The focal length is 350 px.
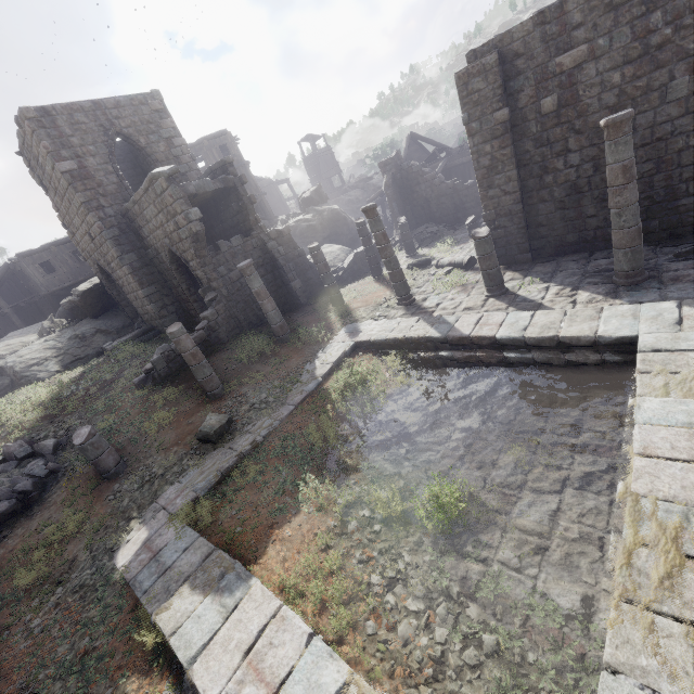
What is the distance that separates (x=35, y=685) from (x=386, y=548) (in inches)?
227

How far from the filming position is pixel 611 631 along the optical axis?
332 centimetres

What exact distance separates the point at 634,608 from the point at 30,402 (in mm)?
18058

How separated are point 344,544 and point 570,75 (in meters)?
13.1

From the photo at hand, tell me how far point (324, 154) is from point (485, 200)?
45.9m

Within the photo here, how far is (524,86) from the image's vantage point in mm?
10273

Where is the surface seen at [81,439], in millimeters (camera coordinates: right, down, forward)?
(-6835, 2390, 8945)

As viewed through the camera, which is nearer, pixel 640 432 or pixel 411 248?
pixel 640 432

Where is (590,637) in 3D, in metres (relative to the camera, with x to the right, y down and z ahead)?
(2.63, 3.14, 3.76)

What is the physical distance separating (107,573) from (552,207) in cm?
1550

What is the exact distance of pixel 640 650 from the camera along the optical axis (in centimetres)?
315

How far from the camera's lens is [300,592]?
17.3ft

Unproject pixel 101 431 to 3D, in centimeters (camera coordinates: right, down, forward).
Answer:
(-781, 267, 1104)

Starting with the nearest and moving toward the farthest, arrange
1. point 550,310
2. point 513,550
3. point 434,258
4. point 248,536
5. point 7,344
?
point 513,550
point 248,536
point 550,310
point 434,258
point 7,344

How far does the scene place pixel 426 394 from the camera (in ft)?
28.5

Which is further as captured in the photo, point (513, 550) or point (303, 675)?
point (513, 550)

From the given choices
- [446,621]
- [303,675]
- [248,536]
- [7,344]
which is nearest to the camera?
[303,675]

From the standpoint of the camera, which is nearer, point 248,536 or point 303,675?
point 303,675

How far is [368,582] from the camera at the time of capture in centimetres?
509

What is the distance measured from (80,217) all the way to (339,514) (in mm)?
18372

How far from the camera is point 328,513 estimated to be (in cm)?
646

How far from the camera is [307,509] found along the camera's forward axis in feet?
22.1

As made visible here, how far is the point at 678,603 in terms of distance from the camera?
3.30m
